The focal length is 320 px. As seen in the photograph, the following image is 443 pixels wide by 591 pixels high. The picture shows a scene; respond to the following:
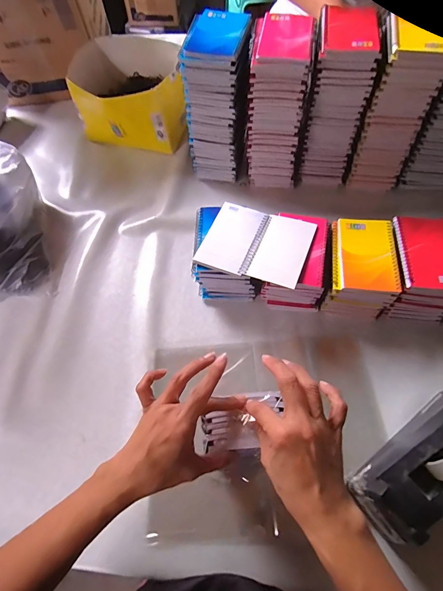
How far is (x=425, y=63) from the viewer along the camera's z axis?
0.467m

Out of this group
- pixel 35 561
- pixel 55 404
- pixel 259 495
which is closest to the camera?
pixel 35 561

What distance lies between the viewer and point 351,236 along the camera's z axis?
1.672ft

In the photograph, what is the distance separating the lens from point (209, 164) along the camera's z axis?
25.69 inches

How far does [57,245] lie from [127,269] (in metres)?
0.151

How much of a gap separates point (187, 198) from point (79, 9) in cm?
45.7

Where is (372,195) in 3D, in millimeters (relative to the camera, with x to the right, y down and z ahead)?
(316, -210, 674)

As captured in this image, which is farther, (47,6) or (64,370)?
(47,6)

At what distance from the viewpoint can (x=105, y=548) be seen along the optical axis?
402 millimetres

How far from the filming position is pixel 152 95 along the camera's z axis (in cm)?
60.5

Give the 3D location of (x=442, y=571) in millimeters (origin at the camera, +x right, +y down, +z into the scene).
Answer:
(271, 337, 393)

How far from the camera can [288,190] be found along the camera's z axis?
2.252ft

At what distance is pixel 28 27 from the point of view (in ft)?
2.204

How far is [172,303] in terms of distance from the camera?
1.848 ft

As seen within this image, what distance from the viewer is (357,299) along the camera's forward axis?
489 mm

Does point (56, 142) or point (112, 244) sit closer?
point (112, 244)

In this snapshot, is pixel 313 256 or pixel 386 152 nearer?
pixel 313 256

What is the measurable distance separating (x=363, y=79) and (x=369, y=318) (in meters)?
0.374

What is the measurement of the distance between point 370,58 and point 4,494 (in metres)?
0.804

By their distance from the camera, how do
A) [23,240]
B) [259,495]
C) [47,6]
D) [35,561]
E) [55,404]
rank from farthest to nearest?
[47,6] > [23,240] > [55,404] > [259,495] > [35,561]

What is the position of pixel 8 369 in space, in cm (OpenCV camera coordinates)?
(-34.3, 11.9, 51.6)

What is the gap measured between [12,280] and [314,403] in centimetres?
53.5

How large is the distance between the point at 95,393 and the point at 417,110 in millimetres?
685
